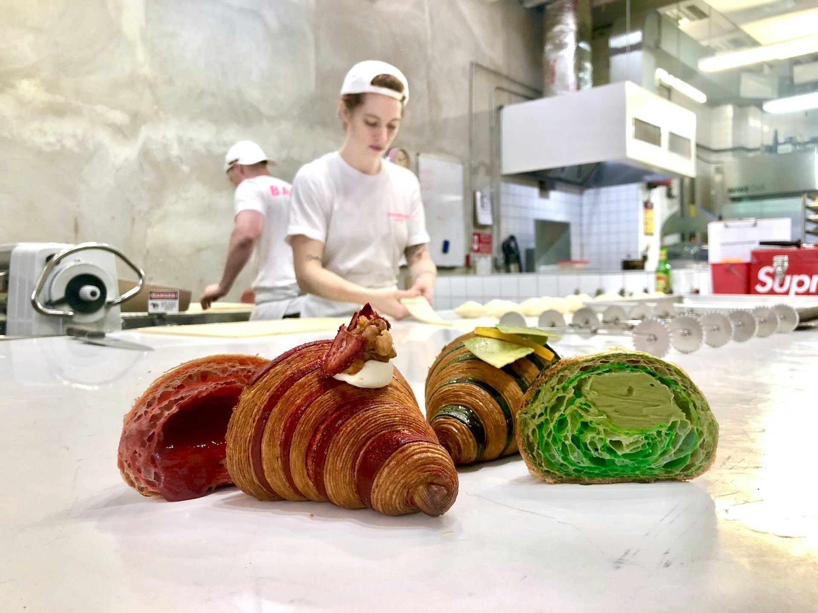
- Width of the brown croissant at x=338, y=431 please. Answer in mm. Number only.
= 91
- I want to know how far the green matcha croissant at x=615, y=422 is from the camera. Answer in mm. Number only.
= 375
- Next: overall length of the green matcha croissant at x=615, y=422. Answer in mm. Number only.
= 99
